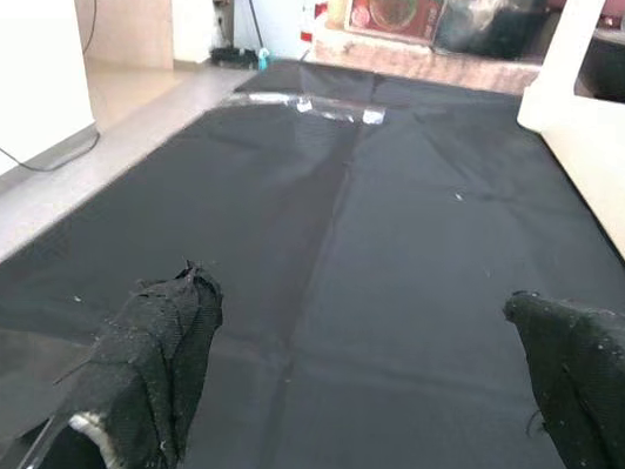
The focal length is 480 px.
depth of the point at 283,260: 273 mm
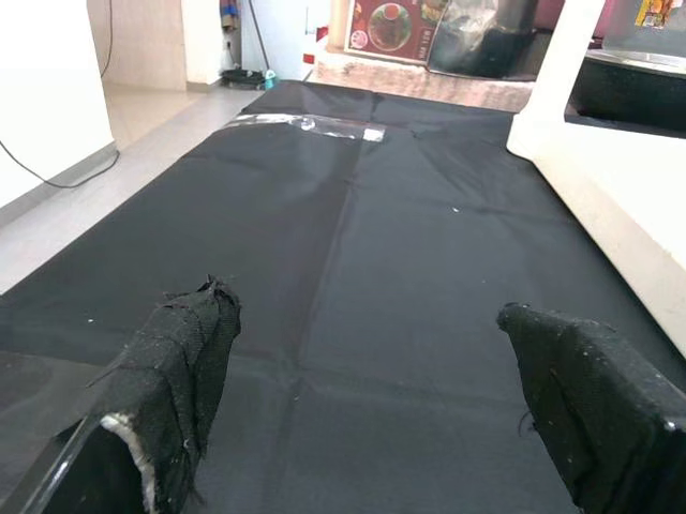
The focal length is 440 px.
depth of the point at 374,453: 170 mm
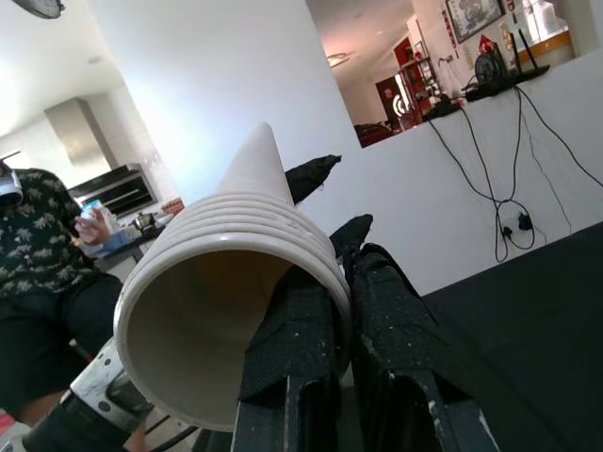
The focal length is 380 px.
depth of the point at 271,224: 79 mm
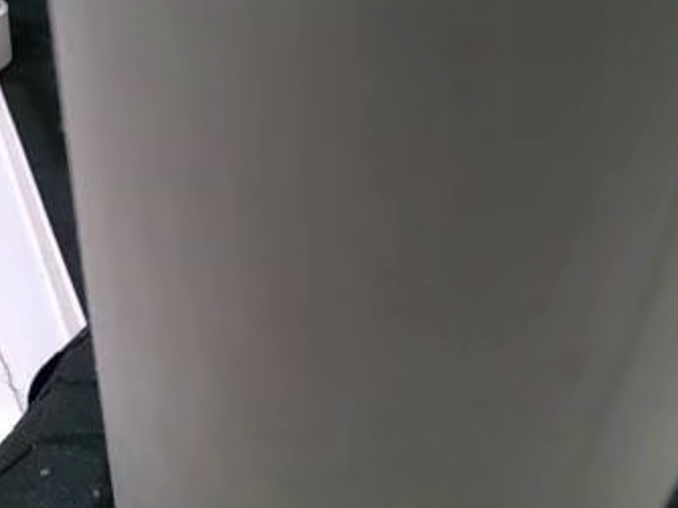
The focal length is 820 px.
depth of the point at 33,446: 67 mm
